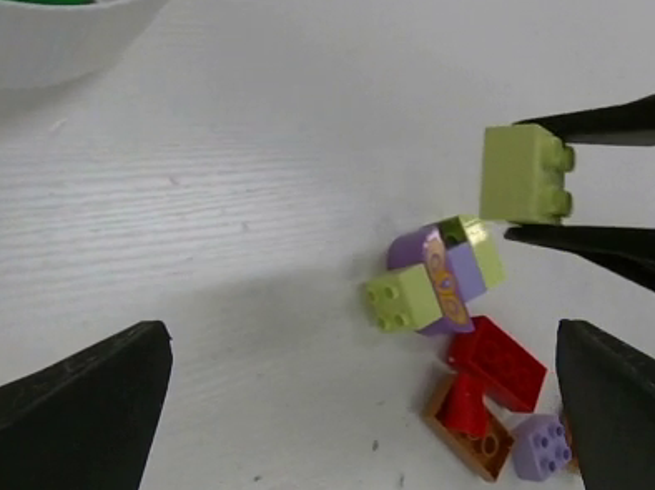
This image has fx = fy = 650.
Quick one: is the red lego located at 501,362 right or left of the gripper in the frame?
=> right
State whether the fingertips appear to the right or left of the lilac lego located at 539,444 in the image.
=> left
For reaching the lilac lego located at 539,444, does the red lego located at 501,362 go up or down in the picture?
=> down
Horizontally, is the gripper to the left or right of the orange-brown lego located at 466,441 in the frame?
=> left
